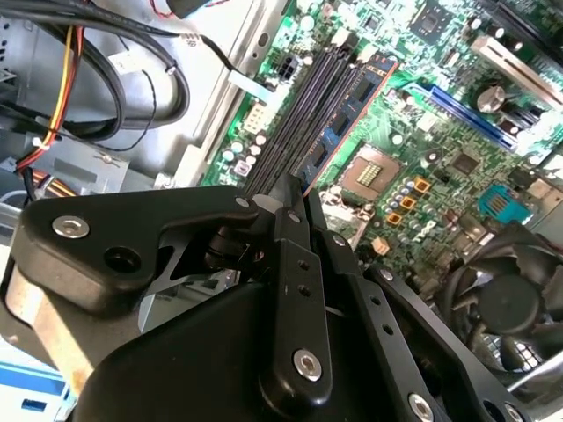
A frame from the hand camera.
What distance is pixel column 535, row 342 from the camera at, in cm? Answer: It's about 21.7 cm away.
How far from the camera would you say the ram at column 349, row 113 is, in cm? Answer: About 15.0 cm.
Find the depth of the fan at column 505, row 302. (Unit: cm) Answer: Depth: 24.2 cm.
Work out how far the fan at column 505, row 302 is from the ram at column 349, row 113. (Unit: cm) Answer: Looks like 19.0 cm.
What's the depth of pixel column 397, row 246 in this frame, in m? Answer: It's roughly 0.326 m from the lens.
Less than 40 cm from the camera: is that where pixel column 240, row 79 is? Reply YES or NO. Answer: YES
